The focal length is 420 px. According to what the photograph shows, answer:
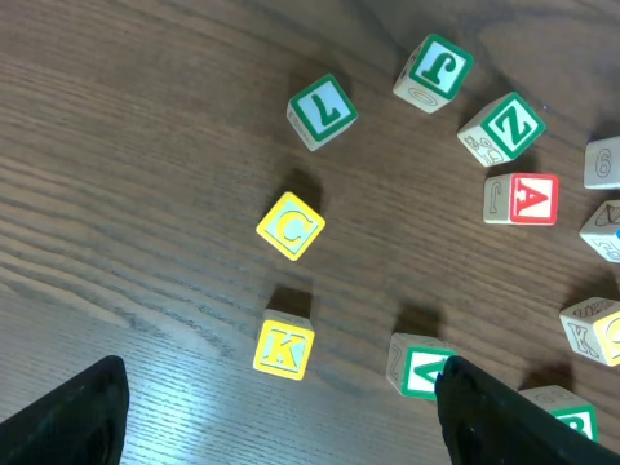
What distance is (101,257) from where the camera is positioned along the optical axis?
10.17 inches

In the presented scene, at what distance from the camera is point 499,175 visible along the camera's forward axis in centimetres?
26.9

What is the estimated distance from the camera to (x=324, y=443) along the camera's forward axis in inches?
10.88

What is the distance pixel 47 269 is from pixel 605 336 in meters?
0.347

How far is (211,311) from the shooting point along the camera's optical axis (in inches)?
10.49

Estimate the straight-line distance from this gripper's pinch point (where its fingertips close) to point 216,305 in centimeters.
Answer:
18.0

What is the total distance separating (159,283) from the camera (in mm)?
263

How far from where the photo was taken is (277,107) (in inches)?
10.61

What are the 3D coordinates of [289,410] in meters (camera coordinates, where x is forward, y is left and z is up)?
(0.273, 0.014, -0.116)

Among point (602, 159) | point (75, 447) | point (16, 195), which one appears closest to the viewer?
point (75, 447)

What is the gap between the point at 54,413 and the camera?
66 millimetres

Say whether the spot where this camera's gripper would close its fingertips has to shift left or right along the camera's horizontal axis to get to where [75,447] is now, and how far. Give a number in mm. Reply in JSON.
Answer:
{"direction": "left", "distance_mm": 35}

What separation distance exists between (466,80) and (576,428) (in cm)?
22.6

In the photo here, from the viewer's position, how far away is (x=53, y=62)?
0.831ft

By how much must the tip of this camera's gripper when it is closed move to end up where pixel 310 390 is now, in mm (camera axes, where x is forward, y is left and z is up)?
(180, -8, -70)

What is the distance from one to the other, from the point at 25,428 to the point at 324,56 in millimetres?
262

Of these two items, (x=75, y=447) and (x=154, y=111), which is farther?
(x=154, y=111)

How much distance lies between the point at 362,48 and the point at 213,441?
273 millimetres

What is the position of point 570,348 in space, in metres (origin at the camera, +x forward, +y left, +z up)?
(0.294, -0.175, -0.078)

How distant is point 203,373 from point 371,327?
0.113m

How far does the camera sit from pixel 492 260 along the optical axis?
11.30 inches

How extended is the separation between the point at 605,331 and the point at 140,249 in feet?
0.951

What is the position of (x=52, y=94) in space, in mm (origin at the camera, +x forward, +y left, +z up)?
(254, 164, 87)

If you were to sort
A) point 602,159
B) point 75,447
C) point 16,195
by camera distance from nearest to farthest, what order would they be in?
point 75,447
point 16,195
point 602,159

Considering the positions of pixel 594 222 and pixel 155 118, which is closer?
pixel 155 118

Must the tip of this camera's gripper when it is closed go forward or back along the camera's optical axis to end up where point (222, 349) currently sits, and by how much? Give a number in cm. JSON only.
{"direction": "forward", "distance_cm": 17.3}
